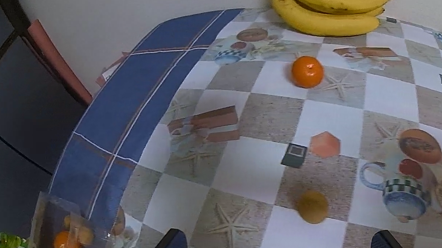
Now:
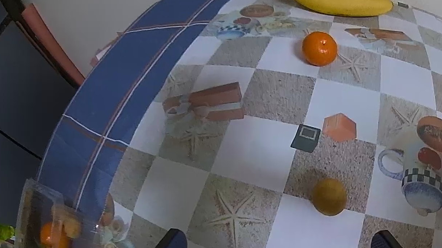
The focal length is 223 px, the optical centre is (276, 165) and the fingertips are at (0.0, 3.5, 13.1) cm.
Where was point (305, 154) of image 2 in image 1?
[293, 170]
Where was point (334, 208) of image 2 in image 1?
[317, 217]
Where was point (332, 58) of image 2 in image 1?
[319, 80]
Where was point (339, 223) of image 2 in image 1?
[323, 230]
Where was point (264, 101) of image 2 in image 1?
[257, 123]
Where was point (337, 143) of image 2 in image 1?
[322, 159]
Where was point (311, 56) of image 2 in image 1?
[300, 79]
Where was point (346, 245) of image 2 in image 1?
out of view
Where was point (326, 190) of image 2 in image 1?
[310, 201]
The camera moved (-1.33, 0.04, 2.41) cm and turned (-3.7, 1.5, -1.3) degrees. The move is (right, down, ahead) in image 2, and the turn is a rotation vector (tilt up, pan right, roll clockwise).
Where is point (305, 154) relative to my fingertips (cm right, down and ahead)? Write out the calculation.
Match in image 1: (293, 170)
Lens distortion: small
Corrected for the turn = (293, 170) rotated by (3.7, -1.5, 1.3) degrees = (287, 156)
Shift in x = 287 − 305 = -18 px
Pixels from centre = 287 − 276 = 11 px
Depth = (focal length × move right − pixels from centre × move ahead) ÷ shift = (223 × (-1.33) − 11 × 2.41) ÷ (-18) = (-296.59 − 26.51) ÷ (-18) = -323.1 ÷ (-18) = 18.0 cm
Right of the camera = (x − centre x) × depth ÷ focal length = (305 − 276) × 18.0 ÷ 223 = 2.3 cm
Down from the camera = (y − centre y) × depth ÷ focal length = (154 − 165) × 18.0 ÷ 223 = -0.9 cm
Offset = (right, down, depth) − fingertips = (2.3, -0.9, 18.0) − (0.0, 3.5, 13.1) = (2.3, -4.4, 4.9) cm
If I closed now, would that point be between the fingertips? no
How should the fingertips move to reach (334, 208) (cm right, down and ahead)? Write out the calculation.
Match in image 1: (317, 217)
Lens distortion: small
Corrected for the turn = (317, 217) rotated by (3.7, -1.5, 1.3) degrees = (309, 203)
Shift in x = 309 − 334 = -25 px
Pixels from centre = 309 − 276 = 33 px
Depth = (focal length × move right − pixels from centre × move ahead) ÷ shift = (223 × (-1.33) − 33 × 2.41) ÷ (-25) = (-296.59 − 79.53) ÷ (-25) = -376.12 ÷ (-25) = 15.0 cm
Right of the camera = (x − centre x) × depth ÷ focal length = (334 − 276) × 15.0 ÷ 223 = 3.9 cm
Down from the camera = (y − centre y) × depth ÷ focal length = (208 − 165) × 15.0 ÷ 223 = 2.9 cm
Offset = (right, down, depth) − fingertips = (3.9, 2.9, 15.0) − (0.0, 3.5, 13.1) = (3.9, -0.6, 1.9) cm
If I closed now, would that point be between the fingertips? no
